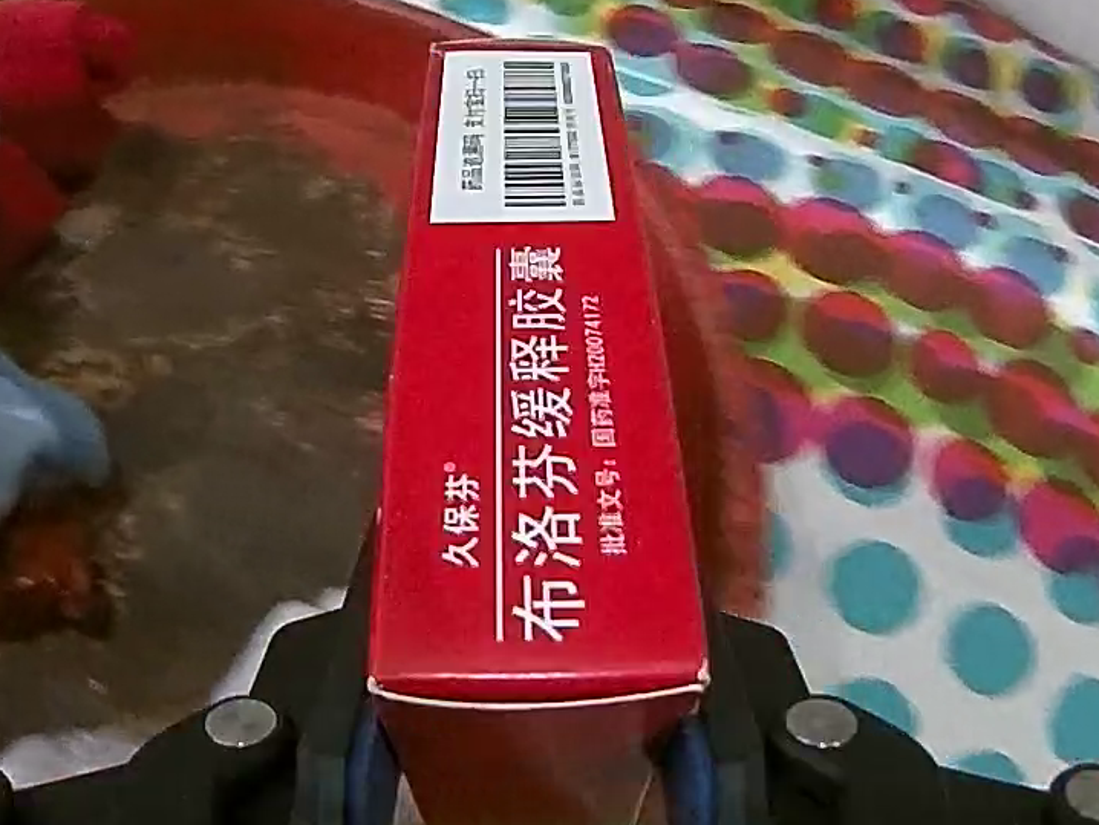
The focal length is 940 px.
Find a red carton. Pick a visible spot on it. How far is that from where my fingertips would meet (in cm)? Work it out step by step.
Where the fingertips would meet: at (534, 562), depth ≈ 12.9 cm
Red carton: at (533, 620), depth ≈ 8.0 cm
Forward = object depth - fingertip depth = 8.0 - 12.9 = -4.9 cm
Right of the fingertips ≈ -0.1 cm
Down from the fingertips ≈ -0.8 cm
Straight-line distance = √(forward² + right² + down²) = √((-4.9)² + (-0.1)² + (-0.8)²) = 5.0 cm
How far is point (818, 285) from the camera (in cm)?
26.3
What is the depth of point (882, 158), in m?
0.299
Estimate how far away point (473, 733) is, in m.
0.082
